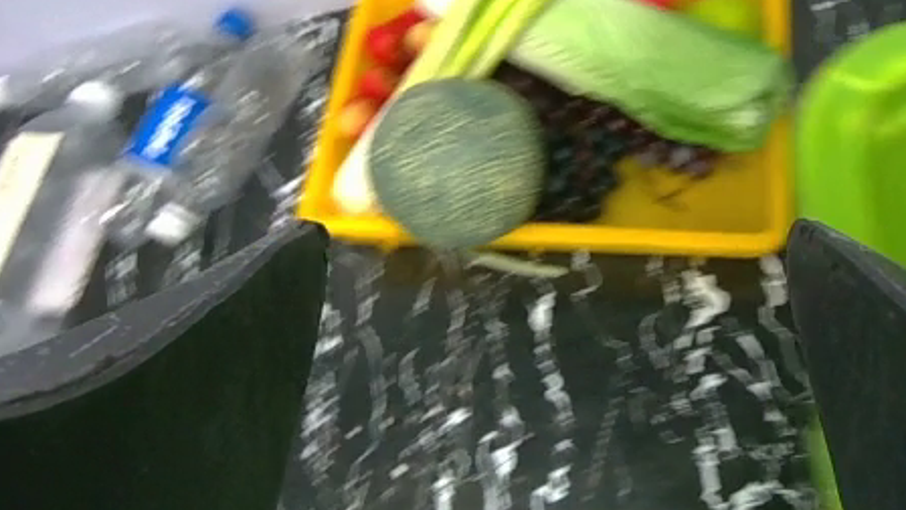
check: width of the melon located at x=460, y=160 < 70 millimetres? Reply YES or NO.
NO.

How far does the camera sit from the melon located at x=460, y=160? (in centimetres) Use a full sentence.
The melon located at x=460, y=160 is at a depth of 49.4 centimetres.

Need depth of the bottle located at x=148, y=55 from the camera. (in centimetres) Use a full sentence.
The bottle located at x=148, y=55 is at a depth of 79.3 centimetres.

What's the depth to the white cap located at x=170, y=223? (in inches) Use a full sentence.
The white cap located at x=170, y=223 is at a depth of 26.5 inches.

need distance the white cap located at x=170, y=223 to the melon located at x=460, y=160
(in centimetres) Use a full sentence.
distance from the white cap located at x=170, y=223 to the melon located at x=460, y=160 is roughly 33.1 centimetres

